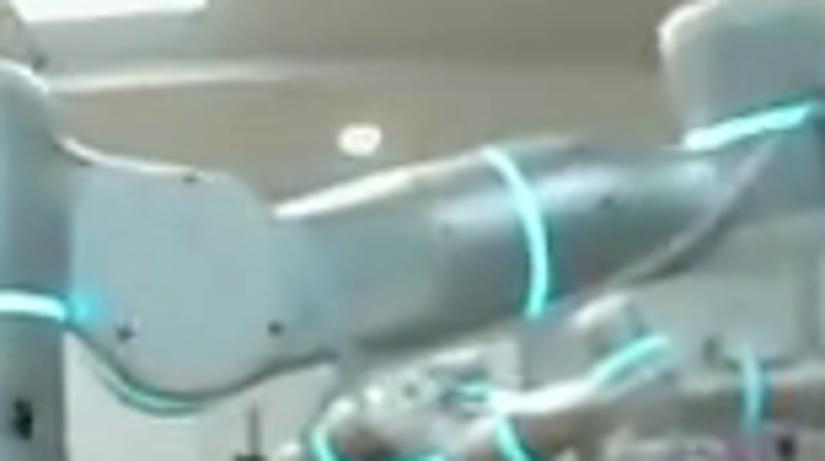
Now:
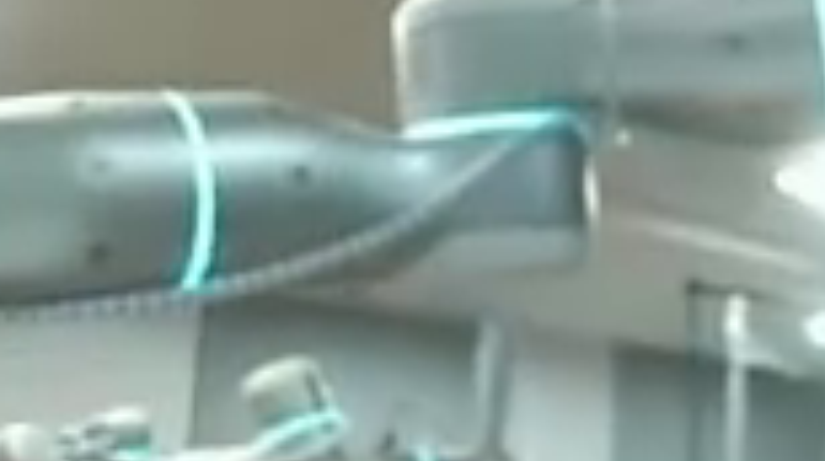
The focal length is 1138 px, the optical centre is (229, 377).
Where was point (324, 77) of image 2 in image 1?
out of view
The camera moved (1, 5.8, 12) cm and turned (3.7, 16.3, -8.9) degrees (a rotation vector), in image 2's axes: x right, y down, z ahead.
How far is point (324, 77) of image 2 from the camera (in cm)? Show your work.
In image 1: out of view, so can't triangulate
Depth by eye ≈ 361.6 cm
